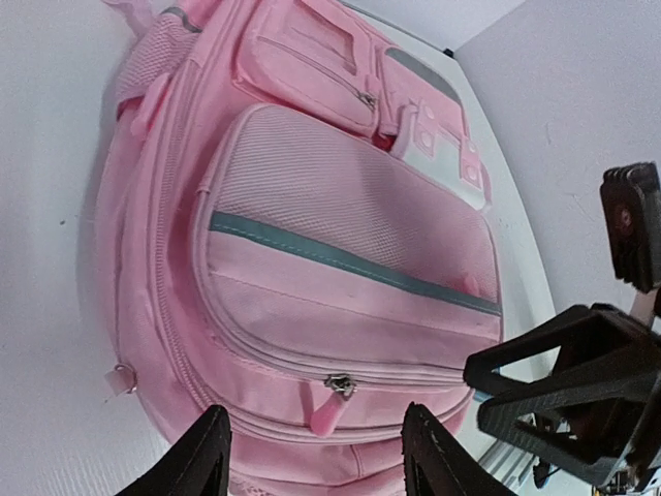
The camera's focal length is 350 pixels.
d(point (458,230), the large soft pink fabric backpack at (341,226)) (inches) ... 4.1
depth to the large soft pink fabric backpack at (341,226) (inches) ... 7.2
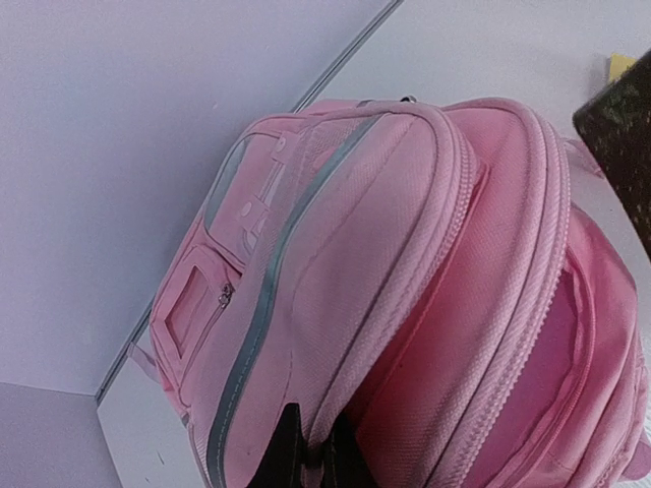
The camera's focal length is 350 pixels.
d(point (101,311), point (297,40)) (inches) ... 20.9
depth to point (385,462) (inches) ... 2.8
